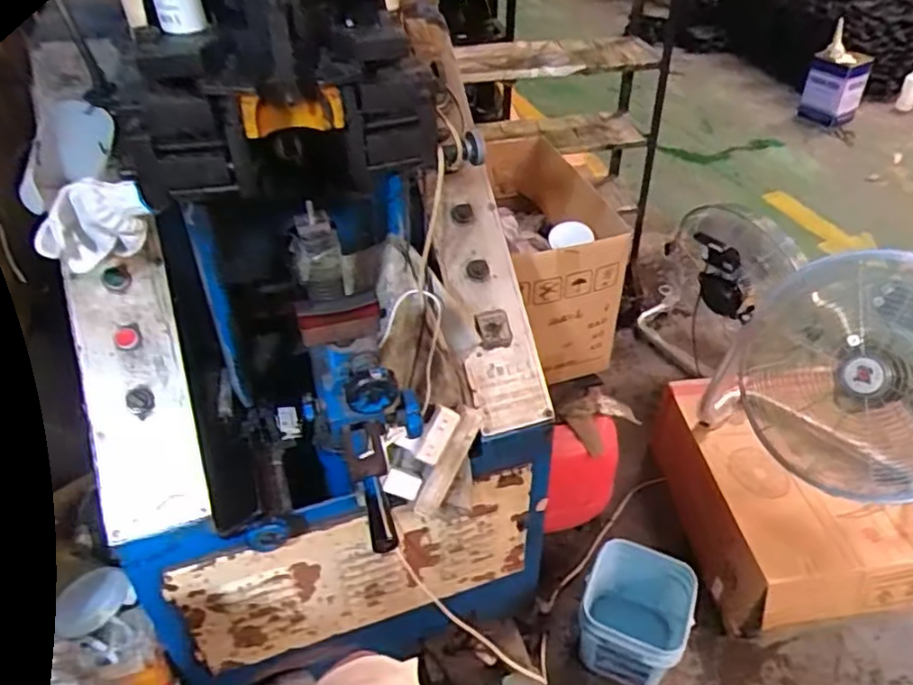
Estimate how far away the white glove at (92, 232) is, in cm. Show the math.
Opposite edges: (34, 235), (147, 235)
True size ≈ 13.7 cm
Size in pixels = 147 - 34 = 113 px
Focal length ≈ 680 px
Distance = focal length × true size / size in pixels = 680 × 13.7 / 113 = 82.4 cm
